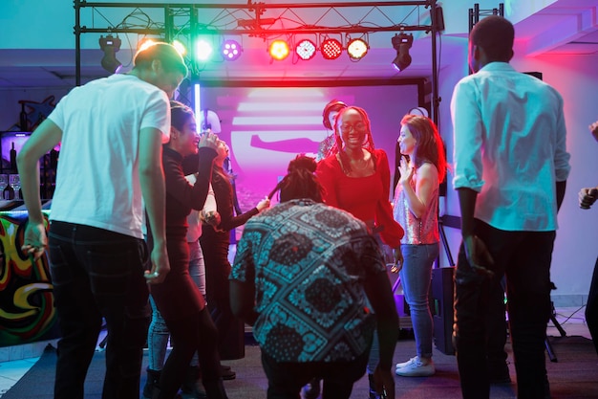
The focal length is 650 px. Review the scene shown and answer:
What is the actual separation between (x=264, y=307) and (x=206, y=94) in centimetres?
775

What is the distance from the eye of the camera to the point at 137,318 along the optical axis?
2.31 metres

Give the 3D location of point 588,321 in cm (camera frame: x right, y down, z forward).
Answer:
(129, 54, 290)

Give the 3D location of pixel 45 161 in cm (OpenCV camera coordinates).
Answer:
(-390, -59, 1005)

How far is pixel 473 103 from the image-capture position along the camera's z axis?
86.6 inches

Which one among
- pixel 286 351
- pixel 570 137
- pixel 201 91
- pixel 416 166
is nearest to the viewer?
pixel 286 351

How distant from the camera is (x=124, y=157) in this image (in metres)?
2.26

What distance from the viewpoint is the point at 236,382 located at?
3898mm

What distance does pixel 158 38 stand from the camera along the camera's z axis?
700 centimetres

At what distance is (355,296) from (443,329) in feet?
9.09

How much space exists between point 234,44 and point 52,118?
188 inches

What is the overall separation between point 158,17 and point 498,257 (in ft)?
19.9

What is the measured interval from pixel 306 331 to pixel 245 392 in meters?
2.00

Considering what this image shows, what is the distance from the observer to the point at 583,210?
6.77 m

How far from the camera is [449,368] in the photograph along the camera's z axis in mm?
4098

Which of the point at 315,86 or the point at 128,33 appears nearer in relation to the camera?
the point at 128,33

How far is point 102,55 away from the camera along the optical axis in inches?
310

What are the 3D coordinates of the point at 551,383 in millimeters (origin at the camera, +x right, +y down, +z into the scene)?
(1451, 1053, 3752)

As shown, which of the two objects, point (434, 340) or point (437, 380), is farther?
point (434, 340)

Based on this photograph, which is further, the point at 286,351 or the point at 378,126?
the point at 378,126

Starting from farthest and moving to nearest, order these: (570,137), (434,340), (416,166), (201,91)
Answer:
1. (201,91)
2. (570,137)
3. (434,340)
4. (416,166)

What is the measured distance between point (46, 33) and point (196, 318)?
18.5 ft

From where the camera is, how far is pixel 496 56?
2.31 metres
